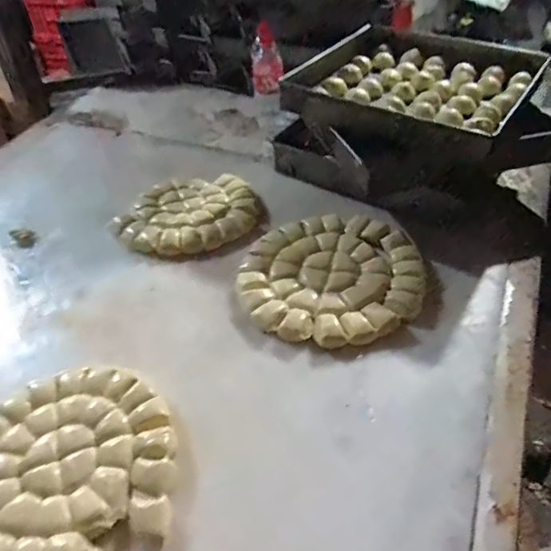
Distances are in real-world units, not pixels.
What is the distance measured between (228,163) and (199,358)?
1.816ft

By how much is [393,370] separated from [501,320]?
0.683 feet

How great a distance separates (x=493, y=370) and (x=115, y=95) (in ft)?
3.885

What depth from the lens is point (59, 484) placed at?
0.585 meters

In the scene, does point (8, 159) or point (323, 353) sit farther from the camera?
point (8, 159)

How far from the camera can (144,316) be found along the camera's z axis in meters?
0.808

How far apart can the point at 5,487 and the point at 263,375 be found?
33.2 cm

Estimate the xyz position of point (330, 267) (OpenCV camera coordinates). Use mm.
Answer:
(93, -13, 859)

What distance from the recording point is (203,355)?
29.14 inches

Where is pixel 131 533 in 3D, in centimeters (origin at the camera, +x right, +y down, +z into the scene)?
(-15.5, 27.7, 55.1)

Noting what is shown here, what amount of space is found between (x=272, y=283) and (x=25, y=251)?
18.72 inches

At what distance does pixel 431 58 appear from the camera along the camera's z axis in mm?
1107

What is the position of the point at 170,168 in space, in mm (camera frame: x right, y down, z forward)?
(-234, -237, 1140)

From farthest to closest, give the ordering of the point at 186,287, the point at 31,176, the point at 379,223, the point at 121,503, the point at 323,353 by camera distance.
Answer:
the point at 31,176 → the point at 379,223 → the point at 186,287 → the point at 323,353 → the point at 121,503

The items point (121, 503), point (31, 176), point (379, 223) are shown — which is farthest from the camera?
point (31, 176)

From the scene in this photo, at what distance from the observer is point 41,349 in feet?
2.519

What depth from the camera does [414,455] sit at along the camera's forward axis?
622 mm

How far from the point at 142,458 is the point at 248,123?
35.07 inches

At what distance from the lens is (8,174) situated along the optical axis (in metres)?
1.140

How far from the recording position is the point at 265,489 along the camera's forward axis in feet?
1.983

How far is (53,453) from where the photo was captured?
0.614 metres

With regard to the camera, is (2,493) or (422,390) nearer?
(2,493)

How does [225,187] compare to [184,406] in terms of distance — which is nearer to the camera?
[184,406]
